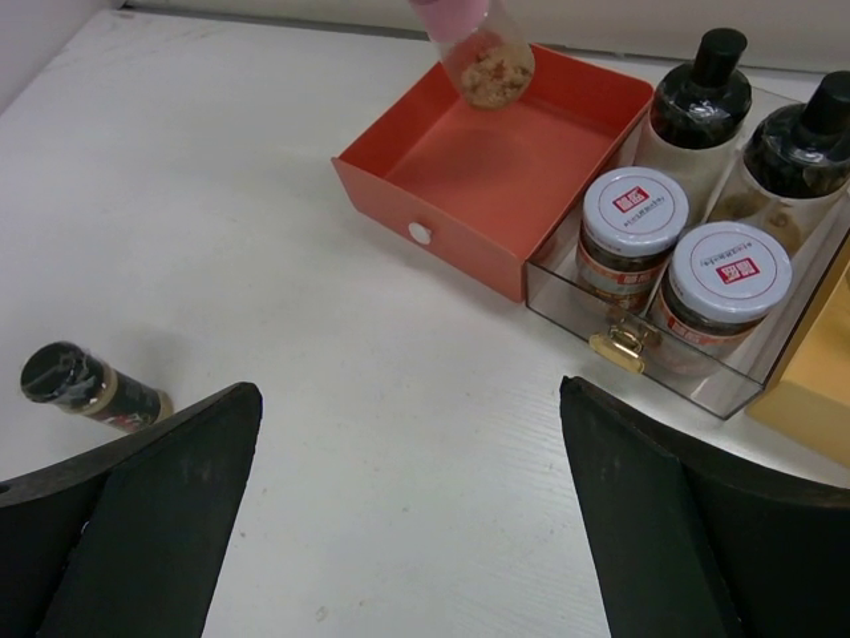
In order to align with the pink-capped bottle, should the arm translate left or right?

Right

Tell me whether the jar near (635, 206) is left or right of the end effector.

Right

Camera-to-jar near (635, 206) range (millimetres)? Say it as you would aloud.

Three hundred eighteen millimetres

Tell me how much farther the gripper must advance to line up with the pink-capped bottle. [millimetres] Say it as you would aloud.

Three hundred millimetres

